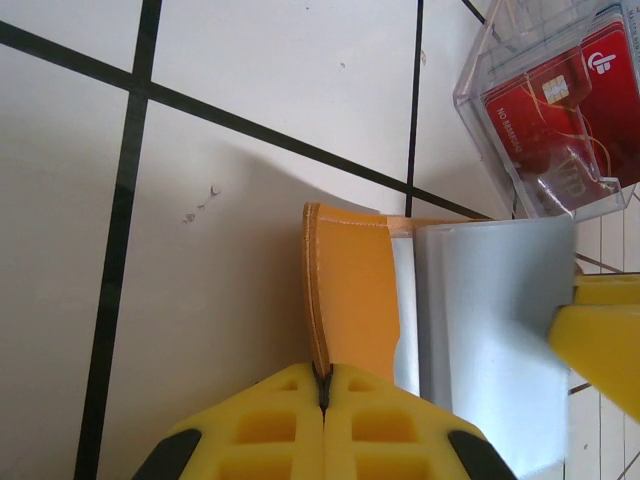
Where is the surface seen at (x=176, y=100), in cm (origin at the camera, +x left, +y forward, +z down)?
(3.2, 8.9, -3.2)

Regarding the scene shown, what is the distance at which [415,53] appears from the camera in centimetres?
15.5

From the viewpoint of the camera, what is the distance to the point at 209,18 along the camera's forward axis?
9.5 cm

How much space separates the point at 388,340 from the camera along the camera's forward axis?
0.125 metres

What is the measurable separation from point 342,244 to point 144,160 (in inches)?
2.19

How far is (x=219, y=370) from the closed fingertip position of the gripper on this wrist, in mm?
25

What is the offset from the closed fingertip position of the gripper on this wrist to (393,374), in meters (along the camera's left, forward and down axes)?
(-0.023, 0.033, 0.008)

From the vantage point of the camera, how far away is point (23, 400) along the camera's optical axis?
0.069 metres

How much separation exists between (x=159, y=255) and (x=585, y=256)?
34.3cm

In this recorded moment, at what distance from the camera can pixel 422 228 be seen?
0.138 m

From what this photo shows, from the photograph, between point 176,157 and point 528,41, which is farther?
point 528,41

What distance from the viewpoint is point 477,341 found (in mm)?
131

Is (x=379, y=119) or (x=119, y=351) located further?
(x=379, y=119)

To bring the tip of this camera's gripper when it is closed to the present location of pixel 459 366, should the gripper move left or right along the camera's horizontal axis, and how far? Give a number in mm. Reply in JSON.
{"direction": "right", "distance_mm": 46}

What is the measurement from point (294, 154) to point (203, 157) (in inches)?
1.11

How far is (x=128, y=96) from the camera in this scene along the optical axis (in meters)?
0.082

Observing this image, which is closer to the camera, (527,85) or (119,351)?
(119,351)

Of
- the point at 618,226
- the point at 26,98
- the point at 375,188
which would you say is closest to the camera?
the point at 26,98

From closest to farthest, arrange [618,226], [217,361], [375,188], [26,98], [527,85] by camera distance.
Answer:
[26,98] → [217,361] → [375,188] → [527,85] → [618,226]

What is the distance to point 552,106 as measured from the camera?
0.565 feet

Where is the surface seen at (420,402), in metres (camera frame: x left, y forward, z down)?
(-0.019, 0.072, 0.029)

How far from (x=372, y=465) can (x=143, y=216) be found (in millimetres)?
64

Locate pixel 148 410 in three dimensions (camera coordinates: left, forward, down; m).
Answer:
(0.036, 0.083, 0.036)

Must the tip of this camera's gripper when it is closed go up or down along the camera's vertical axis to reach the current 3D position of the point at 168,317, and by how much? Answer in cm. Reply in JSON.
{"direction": "up", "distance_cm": 1.8}

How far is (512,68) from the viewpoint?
16.9 cm

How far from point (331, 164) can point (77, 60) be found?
2.74 inches

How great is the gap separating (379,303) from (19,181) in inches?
3.71
